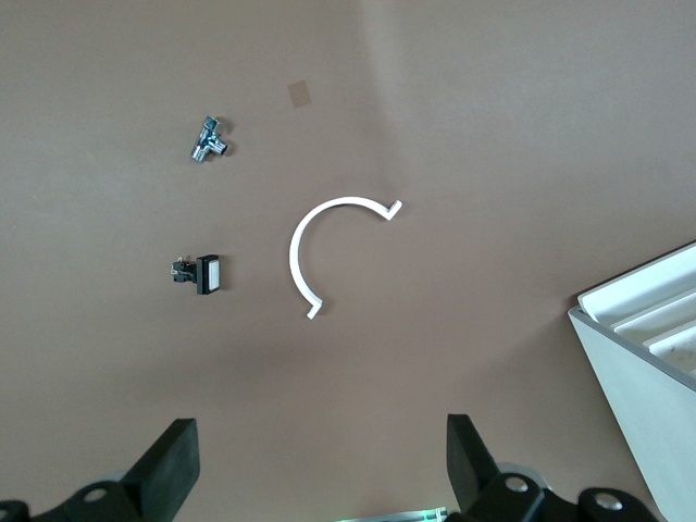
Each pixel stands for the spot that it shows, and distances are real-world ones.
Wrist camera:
A straight line from point column 71, row 56 to point column 633, row 219 would be 76.9 cm long.
Point column 568, row 39 sits 52.0 cm from the camera.
Measured in 3D, the distance from point column 568, row 39 to point column 235, row 75 is 42.2 cm.
In the real scene, point column 643, row 353 and point column 645, row 479 are separated by 32.6 cm, point to point.
The distance between the camera and point column 651, row 295 comes out to 55.4 cm.
Point column 235, row 75 has a depth from the camera of 54.0 cm.
